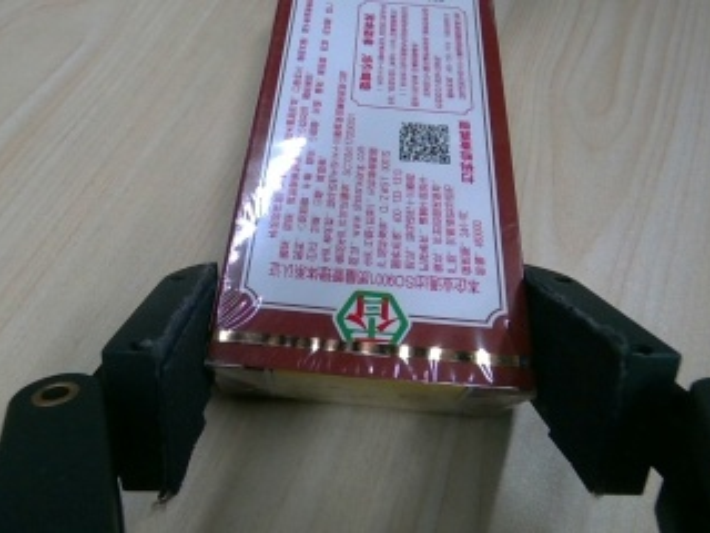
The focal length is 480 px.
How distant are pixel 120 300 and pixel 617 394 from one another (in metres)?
0.103

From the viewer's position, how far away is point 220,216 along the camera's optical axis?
0.125 metres

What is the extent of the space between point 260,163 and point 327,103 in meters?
0.020

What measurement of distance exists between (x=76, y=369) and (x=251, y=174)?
0.062m

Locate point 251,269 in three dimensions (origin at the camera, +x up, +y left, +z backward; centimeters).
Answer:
(-0.1, 1.8, -8.2)

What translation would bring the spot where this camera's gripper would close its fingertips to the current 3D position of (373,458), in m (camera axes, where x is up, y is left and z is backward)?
(-0.033, -0.002, 0.012)

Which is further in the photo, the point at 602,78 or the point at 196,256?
the point at 602,78

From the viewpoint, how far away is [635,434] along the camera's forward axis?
69mm

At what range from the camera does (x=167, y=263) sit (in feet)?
0.388

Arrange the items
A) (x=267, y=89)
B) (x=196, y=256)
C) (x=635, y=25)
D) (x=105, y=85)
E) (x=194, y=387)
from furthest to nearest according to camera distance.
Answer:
(x=635, y=25) > (x=105, y=85) > (x=196, y=256) > (x=267, y=89) > (x=194, y=387)

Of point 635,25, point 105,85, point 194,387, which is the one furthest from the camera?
point 635,25

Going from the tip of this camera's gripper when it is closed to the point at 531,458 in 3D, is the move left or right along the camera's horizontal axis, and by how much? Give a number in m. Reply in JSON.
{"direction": "right", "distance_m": 0.036}

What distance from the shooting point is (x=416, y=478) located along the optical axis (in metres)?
0.101

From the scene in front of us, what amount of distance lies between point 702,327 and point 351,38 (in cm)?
10.8

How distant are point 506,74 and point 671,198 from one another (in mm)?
60

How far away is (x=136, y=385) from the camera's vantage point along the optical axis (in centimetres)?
6.3

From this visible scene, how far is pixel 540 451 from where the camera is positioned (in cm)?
10.5

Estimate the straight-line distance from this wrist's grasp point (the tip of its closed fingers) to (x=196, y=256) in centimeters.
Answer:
4.3

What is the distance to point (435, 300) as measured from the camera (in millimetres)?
82

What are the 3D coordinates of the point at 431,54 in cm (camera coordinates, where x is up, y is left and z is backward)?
(4.7, -1.7, -10.7)

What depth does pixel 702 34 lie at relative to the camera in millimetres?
169

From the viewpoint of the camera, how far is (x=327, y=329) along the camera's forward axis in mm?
79

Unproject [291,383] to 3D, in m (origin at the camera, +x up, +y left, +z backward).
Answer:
(-0.020, 0.011, -0.081)

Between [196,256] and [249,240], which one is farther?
[196,256]

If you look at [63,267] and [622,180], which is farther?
[622,180]

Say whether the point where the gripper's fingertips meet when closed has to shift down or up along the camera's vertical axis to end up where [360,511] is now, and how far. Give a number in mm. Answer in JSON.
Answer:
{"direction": "down", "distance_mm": 42}

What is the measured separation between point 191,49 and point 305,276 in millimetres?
109
